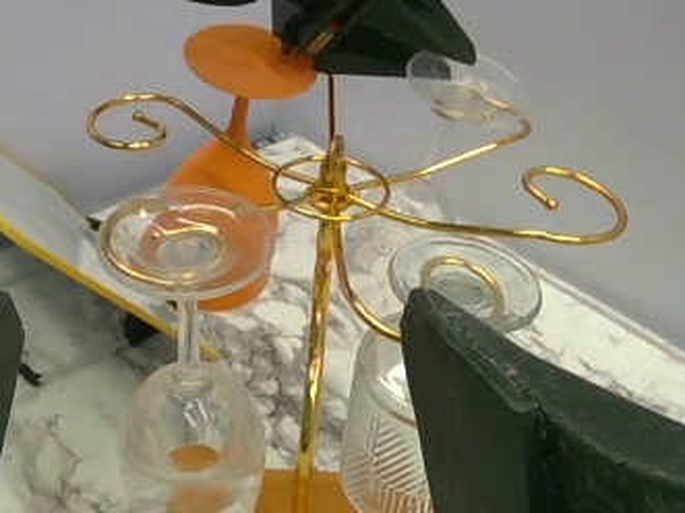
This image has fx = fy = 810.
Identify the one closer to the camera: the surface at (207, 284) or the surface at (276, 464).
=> The surface at (207, 284) is closer.
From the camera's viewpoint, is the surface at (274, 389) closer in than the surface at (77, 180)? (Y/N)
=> Y
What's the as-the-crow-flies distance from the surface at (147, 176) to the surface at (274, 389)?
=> Close to 15.9 inches.
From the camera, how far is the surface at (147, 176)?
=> Approximately 39.4 inches.
